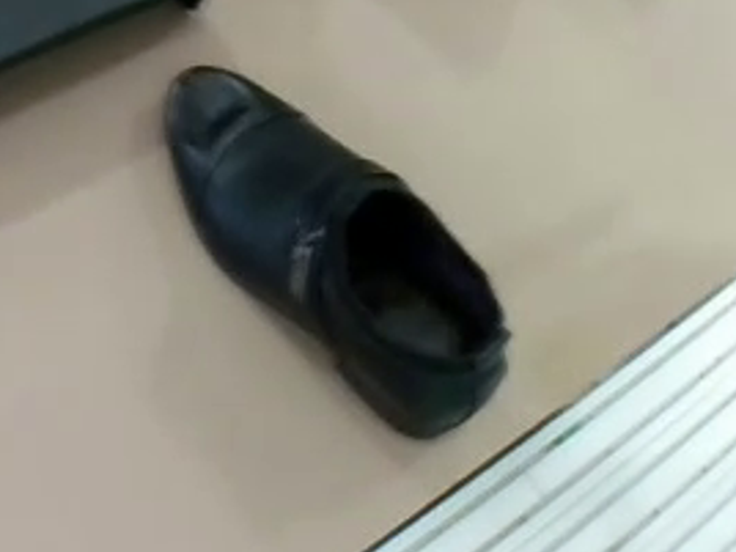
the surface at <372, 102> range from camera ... 66.1 cm
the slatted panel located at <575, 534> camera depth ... 71.3 cm
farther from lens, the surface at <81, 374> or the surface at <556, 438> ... the surface at <556, 438>
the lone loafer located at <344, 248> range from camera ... 51.8 cm
